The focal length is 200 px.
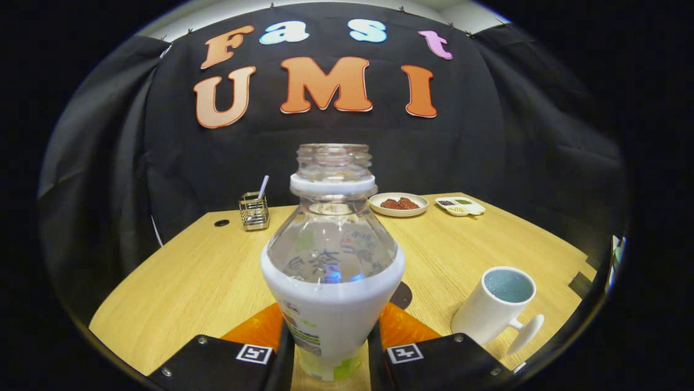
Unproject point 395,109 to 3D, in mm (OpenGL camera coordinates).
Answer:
(204, 404, -754)

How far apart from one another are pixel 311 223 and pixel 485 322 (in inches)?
9.34

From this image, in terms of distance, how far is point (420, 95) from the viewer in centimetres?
76.3

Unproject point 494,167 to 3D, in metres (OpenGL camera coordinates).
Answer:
(0.826, 0.201, -0.911)

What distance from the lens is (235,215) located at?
0.61 metres

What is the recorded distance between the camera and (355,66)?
674mm

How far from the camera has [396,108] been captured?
0.75m

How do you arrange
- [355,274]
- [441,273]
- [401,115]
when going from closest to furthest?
[355,274] → [441,273] → [401,115]

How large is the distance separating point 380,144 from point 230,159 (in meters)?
0.59

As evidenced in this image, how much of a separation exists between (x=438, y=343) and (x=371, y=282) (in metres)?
0.05

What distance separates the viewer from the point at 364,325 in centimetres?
7.6

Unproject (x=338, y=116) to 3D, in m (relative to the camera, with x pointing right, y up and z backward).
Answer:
(-0.027, 0.340, -0.713)

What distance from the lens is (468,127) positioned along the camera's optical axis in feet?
2.77

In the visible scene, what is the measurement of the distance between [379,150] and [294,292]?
768mm

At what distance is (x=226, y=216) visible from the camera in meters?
0.60

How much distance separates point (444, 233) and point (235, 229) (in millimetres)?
557

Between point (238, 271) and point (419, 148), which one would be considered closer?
point (238, 271)

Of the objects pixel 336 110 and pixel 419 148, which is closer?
pixel 336 110

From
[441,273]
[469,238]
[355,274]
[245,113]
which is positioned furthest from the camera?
[245,113]

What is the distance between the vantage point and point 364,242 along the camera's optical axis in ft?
0.25

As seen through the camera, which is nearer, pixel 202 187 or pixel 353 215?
pixel 353 215

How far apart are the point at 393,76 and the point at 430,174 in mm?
520

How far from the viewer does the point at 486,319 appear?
0.14m
